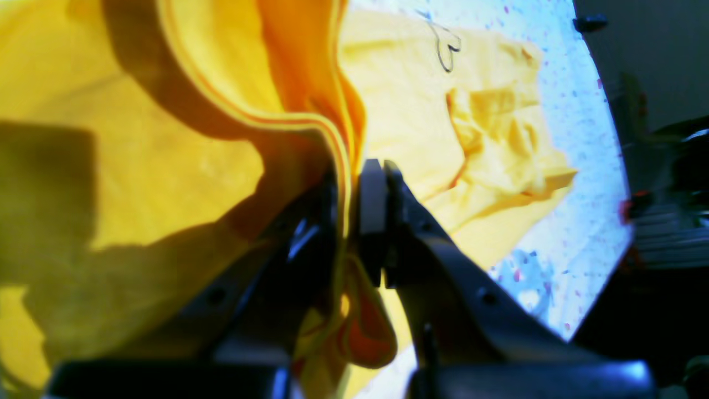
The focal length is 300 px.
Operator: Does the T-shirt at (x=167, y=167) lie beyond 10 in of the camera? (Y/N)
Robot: N
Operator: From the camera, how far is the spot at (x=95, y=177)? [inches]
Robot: about 4.1 in
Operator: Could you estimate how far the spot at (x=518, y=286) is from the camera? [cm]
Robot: about 26.1 cm
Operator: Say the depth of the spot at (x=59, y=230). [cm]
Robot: about 9.8 cm
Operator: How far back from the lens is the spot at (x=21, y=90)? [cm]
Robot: about 9.7 cm
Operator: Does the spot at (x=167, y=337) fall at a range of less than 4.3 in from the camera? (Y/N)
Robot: Y
